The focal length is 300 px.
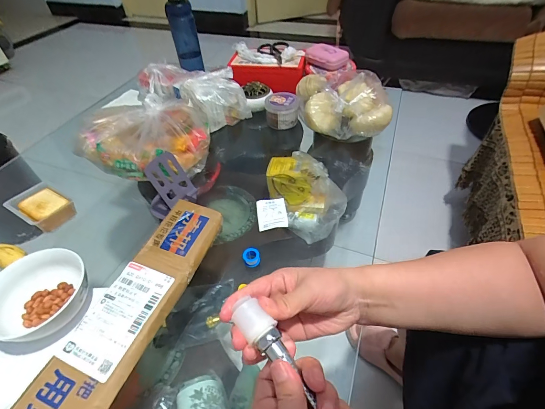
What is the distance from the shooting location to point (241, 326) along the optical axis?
0.820 feet

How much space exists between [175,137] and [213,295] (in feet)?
1.039

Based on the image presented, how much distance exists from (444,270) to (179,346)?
0.458 metres

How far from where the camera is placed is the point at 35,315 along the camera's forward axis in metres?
0.400

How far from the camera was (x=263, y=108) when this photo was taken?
0.704m

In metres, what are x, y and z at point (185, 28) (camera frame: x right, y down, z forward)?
(-0.236, -0.477, 0.820)

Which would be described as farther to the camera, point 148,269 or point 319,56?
point 319,56

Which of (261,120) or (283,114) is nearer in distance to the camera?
(283,114)

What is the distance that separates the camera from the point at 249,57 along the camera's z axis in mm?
846

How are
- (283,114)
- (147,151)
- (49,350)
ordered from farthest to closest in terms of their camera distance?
(283,114) → (147,151) → (49,350)

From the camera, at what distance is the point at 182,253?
0.418 meters

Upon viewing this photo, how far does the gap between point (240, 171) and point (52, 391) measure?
2.038ft

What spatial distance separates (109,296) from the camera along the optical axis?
14.92 inches

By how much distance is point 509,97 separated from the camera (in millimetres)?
823

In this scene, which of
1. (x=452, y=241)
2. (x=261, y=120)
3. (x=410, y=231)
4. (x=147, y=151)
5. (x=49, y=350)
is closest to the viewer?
(x=49, y=350)

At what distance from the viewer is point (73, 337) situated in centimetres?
34.8

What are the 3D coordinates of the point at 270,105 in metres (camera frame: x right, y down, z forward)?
(-0.004, -0.218, 0.667)

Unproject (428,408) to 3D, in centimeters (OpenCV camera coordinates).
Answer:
(20.6, 27.0, 40.0)

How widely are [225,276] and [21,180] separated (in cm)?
89.2

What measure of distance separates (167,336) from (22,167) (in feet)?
3.009

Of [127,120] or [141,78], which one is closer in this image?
[127,120]

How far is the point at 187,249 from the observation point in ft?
1.390

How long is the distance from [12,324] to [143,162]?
11.75 inches
